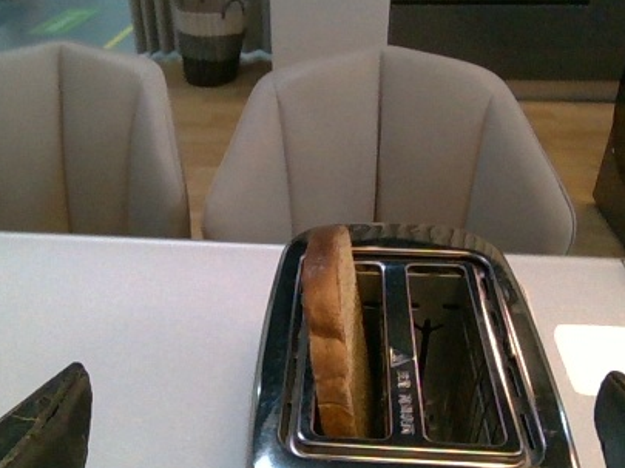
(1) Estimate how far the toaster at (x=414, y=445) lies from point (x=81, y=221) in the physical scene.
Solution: roughly 33.2 inches
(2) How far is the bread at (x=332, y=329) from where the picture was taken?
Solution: roughly 11.9 inches
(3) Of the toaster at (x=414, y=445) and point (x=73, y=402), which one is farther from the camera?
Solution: the toaster at (x=414, y=445)
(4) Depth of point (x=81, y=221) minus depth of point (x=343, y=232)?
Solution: roughly 25.1 inches
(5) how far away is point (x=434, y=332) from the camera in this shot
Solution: roughly 17.0 inches
